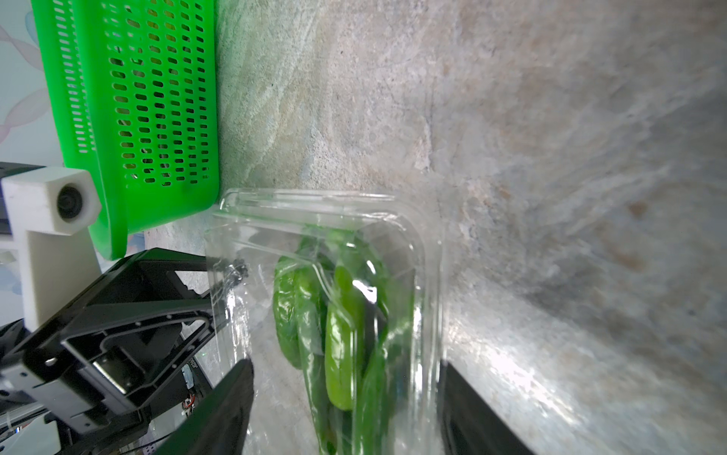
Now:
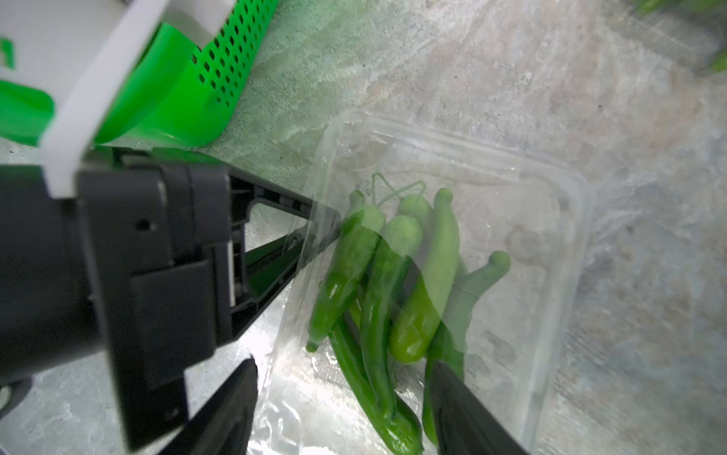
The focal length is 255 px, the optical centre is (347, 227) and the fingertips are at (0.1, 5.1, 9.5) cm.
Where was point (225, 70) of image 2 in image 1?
[187, 164]
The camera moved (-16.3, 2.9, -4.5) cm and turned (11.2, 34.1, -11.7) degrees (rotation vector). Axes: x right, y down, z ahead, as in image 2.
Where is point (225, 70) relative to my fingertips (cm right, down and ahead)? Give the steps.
Match in image 1: (187, 164)
Lens distortion: small
With the camera's turn undone = (187, 164) rotated by (-11.2, -34.1, 11.7) degrees = (-152, 99)
Parallax in x = -152 - 225 = -377 px
Pixels from centre = -152 - 347 = -499 px
Depth = (focal length * move right - pixels from centre * move ahead) / parallax = (255 * (-16.3) - (-499) * (-4.5)) / (-377) = (-4156.5 - 2245.5) / (-377) = -6402 / (-377) = 17.0 cm
Right of the camera: about -8.1 cm
Down from the camera: about -9.8 cm
From the fingertips = (right, down, depth) - fingertips = (-8.1, -9.8, 17.0) - (0.1, 5.1, 9.5) = (-8.2, -14.9, 7.5) cm
Between the fingers? no
